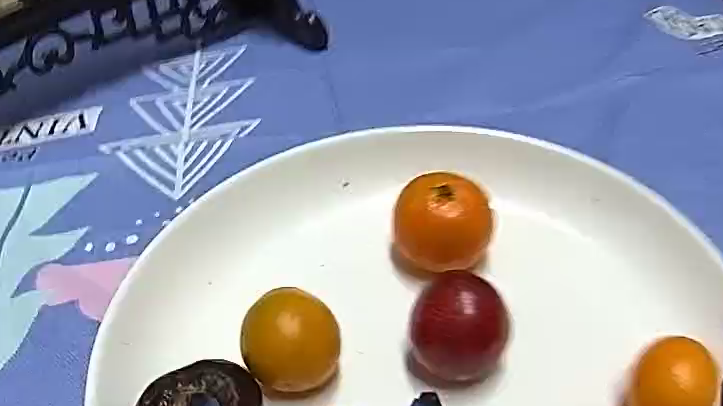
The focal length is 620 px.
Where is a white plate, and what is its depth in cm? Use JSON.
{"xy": [595, 263], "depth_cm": 25.4}
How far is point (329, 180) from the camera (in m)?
0.293
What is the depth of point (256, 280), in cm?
26.7
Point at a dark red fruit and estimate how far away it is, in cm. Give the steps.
Position in the image: (461, 317)
Opposite edges: (460, 271), (460, 381)
Size in pixels = 381 − 271 = 110 px
Real size ≈ 3.9 cm
Depth = focal length × real size / size in pixels = 620 × 3.9 / 110 = 22.0 cm
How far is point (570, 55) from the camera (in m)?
0.404
